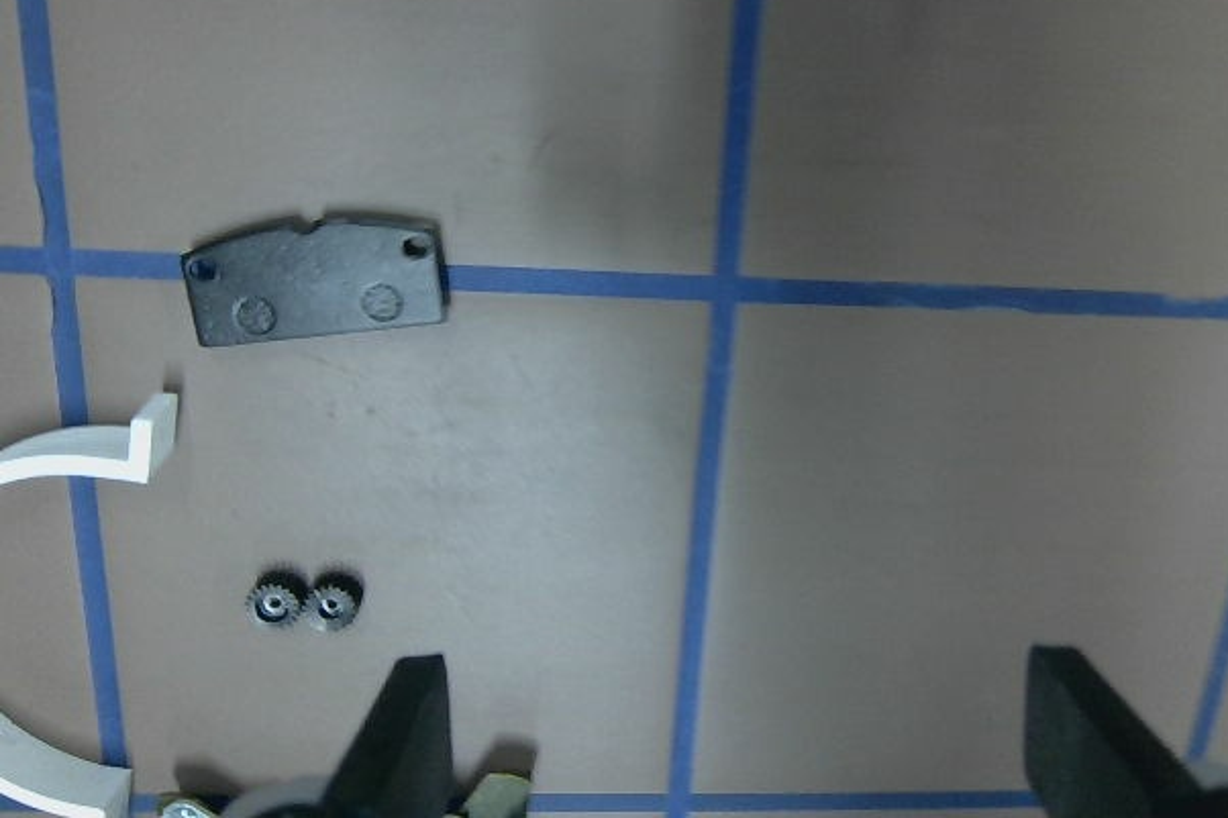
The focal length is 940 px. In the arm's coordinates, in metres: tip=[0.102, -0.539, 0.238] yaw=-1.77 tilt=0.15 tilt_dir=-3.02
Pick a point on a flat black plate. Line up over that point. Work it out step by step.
Flat black plate: at (315, 280)
Spot straight below the gripper: (660, 328)
Offset right in the image ~ -0.139 m
Offset up in the image ~ 0.025 m
Image right, in the arm's axes = (cos(yaw), sin(yaw)) = (cos(-1.77), sin(-1.77)) = (-0.198, -0.980)
Image up, in the arm's axes = (-sin(yaw), cos(yaw)) = (0.980, -0.198)
Move = offset right * image right + offset up * image up = -0.139 * (-0.198, -0.980) + 0.025 * (0.980, -0.198) = (0.052, 0.131) m
New position = tip + move = (0.102, -0.539) + (0.052, 0.131) = (0.154, -0.408) m
Length of the move = sqrt(0.052**2 + 0.131**2) = 0.141 m
Already lined up (within 0.02 m)? 0.141 >= 0.02, so no
